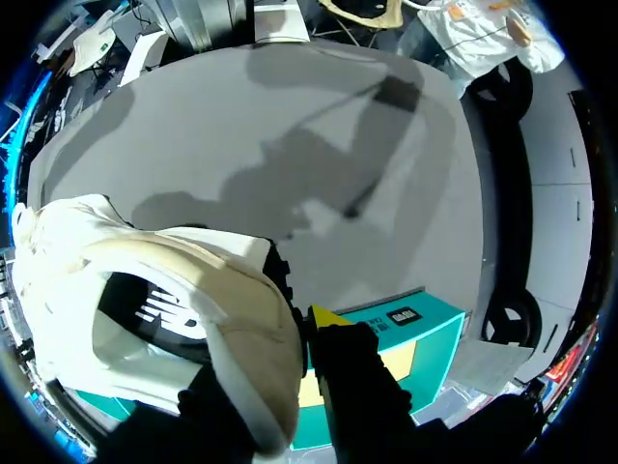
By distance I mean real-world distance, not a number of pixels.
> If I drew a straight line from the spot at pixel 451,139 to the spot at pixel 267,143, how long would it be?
0.473 meters
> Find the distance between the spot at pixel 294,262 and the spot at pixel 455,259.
0.418 meters
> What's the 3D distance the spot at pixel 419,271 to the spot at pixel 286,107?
0.443 meters
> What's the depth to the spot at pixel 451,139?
0.400 meters
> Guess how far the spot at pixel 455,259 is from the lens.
0.421 meters
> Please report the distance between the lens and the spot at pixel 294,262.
0.359 meters
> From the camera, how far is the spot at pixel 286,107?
0.336 meters
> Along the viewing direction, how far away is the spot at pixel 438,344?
0.336 meters
